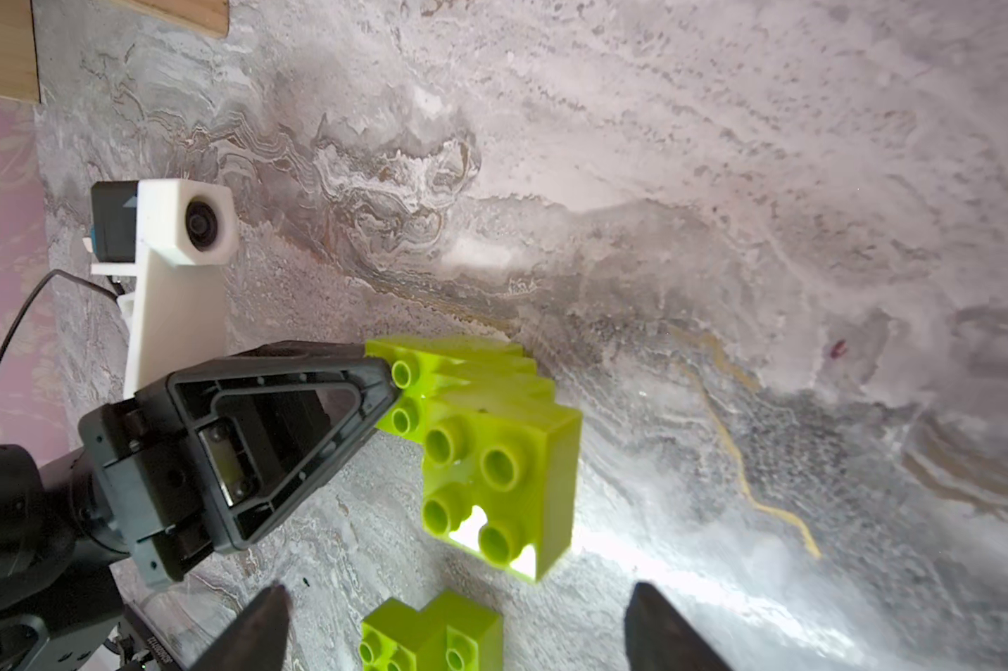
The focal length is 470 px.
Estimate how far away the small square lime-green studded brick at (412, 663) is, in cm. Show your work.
Physical size ~ 3.4 cm
Edge pixels: (362, 663), (445, 663)
Size in the image = 445 - 362 = 83 px
Depth = focal length * physical size / size in the image = 470 * 3.4 / 83 = 19.3 cm
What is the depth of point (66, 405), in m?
0.582
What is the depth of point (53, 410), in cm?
61.2
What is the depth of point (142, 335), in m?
0.188
